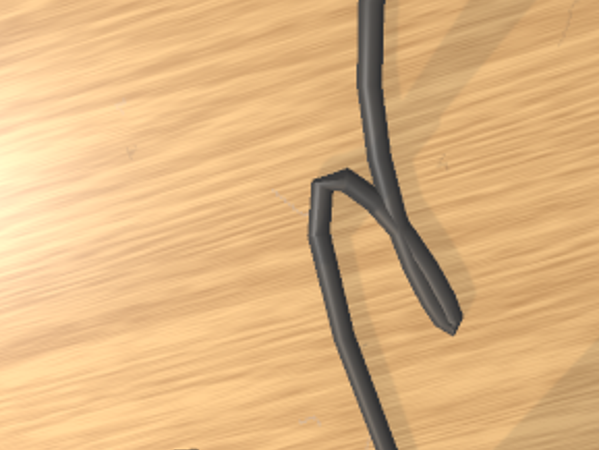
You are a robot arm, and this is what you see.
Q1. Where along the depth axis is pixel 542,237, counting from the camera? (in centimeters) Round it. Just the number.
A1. 16

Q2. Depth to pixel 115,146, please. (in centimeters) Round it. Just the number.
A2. 17

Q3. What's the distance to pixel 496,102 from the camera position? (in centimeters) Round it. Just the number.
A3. 15

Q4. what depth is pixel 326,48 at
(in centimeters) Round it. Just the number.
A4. 16

